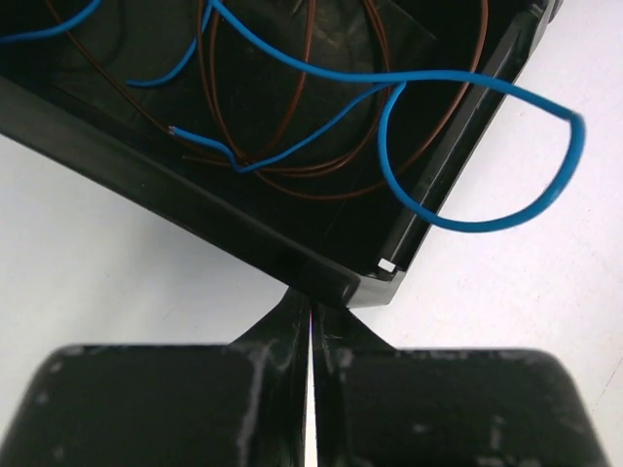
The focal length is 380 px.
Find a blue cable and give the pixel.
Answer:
[486, 222]

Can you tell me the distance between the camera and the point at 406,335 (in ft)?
0.62

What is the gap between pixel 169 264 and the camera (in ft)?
0.51

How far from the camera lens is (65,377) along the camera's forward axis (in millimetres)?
33

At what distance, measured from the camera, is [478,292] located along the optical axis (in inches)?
7.61

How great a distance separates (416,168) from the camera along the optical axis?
127mm

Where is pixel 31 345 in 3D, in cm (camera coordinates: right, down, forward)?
(-11.2, 4.3, 14.9)

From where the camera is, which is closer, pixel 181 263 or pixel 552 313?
pixel 181 263

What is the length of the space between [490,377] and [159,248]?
0.14 metres

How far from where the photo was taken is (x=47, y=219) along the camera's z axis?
143 millimetres

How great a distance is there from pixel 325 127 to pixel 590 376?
0.21 meters

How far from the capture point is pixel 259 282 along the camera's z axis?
166 mm

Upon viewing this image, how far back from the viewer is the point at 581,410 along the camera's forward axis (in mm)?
32

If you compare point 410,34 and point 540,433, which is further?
point 410,34

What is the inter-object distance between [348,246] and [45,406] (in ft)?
0.39

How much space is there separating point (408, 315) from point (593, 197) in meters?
0.12

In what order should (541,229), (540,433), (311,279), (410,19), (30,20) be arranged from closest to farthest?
(540,433), (311,279), (30,20), (410,19), (541,229)

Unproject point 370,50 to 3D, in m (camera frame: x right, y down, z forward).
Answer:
(0.023, -0.078, 0.157)
